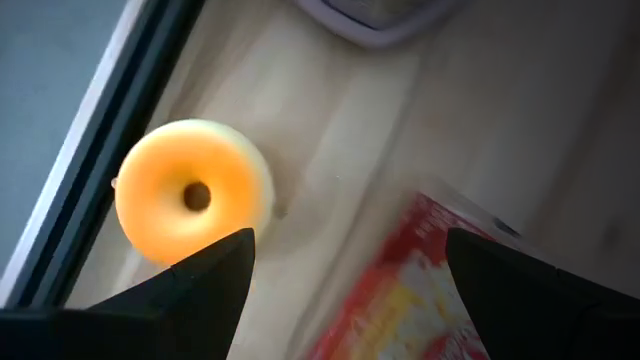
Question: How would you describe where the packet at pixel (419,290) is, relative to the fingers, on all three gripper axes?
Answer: In the end effector's own frame, reaching the packet at pixel (419,290) takes a move of 1.7 inches right, 2.4 inches down and 2.0 inches forward.

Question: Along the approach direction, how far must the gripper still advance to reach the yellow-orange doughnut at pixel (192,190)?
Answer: Along where the gripper points, the separation between its tips and the yellow-orange doughnut at pixel (192,190) is 2.8 inches.

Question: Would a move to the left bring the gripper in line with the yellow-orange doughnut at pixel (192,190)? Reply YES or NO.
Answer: YES.

